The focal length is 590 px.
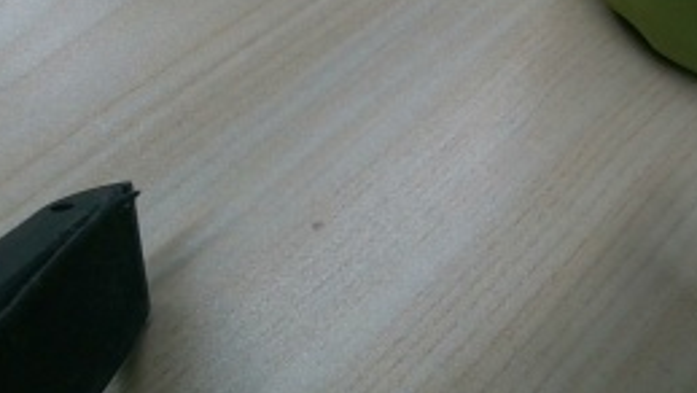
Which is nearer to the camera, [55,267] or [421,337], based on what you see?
[55,267]

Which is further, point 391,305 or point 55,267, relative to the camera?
point 391,305

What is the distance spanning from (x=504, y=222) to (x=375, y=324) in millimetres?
29

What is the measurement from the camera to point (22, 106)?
0.386ft

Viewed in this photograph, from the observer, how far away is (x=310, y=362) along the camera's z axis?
0.096m

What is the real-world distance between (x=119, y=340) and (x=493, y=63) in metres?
0.085

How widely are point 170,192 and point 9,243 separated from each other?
4.2cm

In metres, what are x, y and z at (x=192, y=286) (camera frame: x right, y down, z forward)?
(-0.026, 0.015, 0.101)

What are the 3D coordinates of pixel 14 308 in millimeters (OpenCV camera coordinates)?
(-32, 11, 59)

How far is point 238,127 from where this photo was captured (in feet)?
0.373

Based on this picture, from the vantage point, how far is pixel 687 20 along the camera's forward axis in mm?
100

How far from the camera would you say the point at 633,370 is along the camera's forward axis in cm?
9.3

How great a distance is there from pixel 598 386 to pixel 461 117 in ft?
0.174

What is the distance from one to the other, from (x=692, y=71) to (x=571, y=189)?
0.036 meters

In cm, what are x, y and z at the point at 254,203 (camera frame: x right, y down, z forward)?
(-1.7, 0.1, 10.7)

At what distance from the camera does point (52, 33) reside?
0.124 metres

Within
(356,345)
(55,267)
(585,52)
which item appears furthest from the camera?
(585,52)

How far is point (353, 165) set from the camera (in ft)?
0.359

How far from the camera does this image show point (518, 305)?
0.321 feet

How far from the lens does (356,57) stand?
0.119m

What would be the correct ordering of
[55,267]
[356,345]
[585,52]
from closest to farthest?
[55,267] → [356,345] → [585,52]

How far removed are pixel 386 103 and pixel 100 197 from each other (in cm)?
5.7

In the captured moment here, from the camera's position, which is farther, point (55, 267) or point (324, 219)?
point (324, 219)
